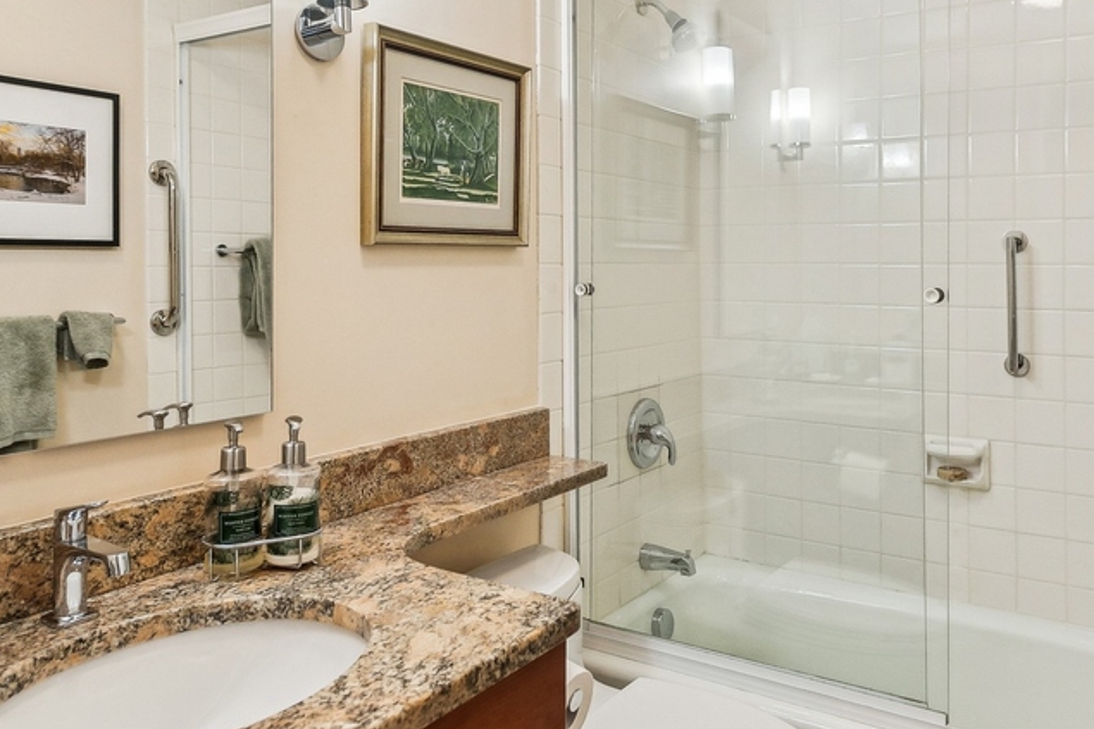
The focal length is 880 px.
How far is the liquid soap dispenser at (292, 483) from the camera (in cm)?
124.0
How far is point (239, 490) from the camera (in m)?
1.167
